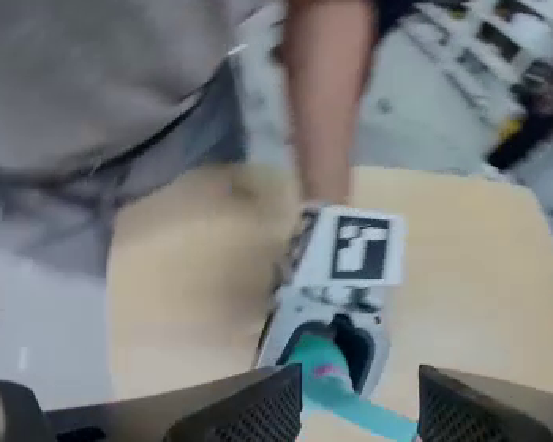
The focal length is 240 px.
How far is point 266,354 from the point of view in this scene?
19.8 centimetres

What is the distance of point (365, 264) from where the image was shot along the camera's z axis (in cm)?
17.8

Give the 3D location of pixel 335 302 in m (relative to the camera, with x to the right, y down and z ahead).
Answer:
(0.050, 0.073, 0.203)

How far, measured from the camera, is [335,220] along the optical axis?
0.556ft

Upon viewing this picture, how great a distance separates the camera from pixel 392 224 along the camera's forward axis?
176mm

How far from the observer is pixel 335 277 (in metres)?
0.176

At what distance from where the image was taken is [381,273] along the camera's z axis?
0.590 ft

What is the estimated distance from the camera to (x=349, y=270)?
177 millimetres

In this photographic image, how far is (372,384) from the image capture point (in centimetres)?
20.7

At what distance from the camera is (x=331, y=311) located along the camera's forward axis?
20.6 centimetres
